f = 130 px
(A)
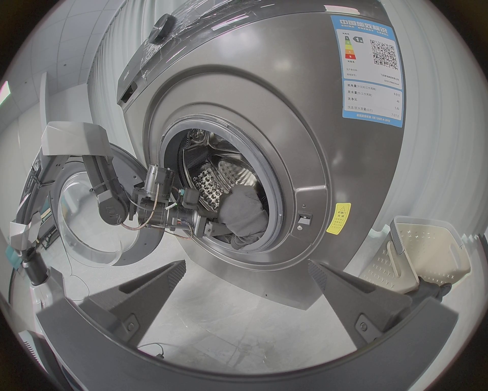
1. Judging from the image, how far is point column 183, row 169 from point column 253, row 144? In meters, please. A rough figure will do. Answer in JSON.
{"value_m": 0.29}
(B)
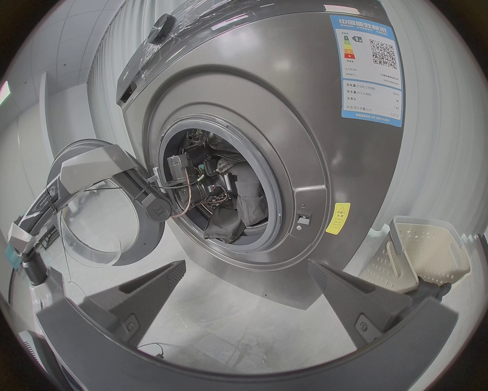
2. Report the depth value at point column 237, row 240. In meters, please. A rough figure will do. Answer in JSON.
{"value_m": 0.35}
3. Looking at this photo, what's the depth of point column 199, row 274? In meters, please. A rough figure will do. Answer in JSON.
{"value_m": 0.58}
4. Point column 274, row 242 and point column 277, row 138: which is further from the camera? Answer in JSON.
{"value": "point column 274, row 242"}
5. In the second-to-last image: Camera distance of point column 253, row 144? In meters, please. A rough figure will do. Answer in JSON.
{"value_m": 0.17}
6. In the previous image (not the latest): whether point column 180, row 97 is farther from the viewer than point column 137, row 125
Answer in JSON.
{"value": false}
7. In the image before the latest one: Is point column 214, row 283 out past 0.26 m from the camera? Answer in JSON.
{"value": true}
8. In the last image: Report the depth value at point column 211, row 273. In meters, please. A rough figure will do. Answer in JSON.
{"value_m": 0.57}
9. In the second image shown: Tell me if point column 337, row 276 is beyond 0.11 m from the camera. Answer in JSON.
{"value": false}
